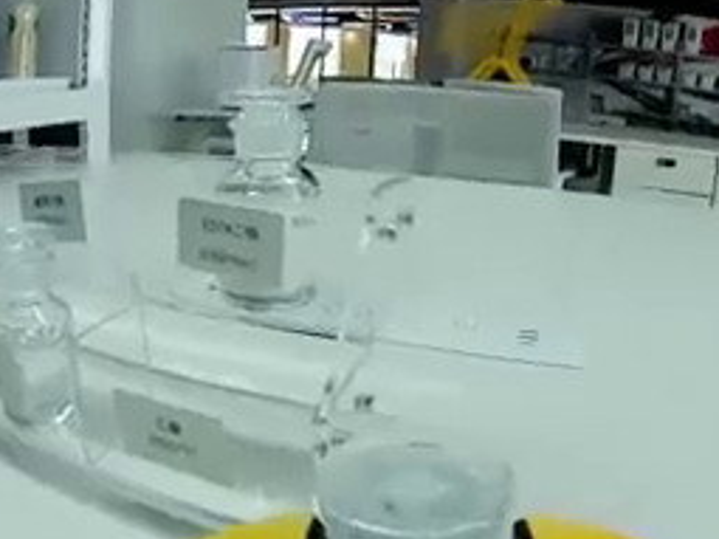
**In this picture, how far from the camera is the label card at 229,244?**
22.5 centimeters or so.

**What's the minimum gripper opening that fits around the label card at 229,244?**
Approximately 3.1 centimeters.

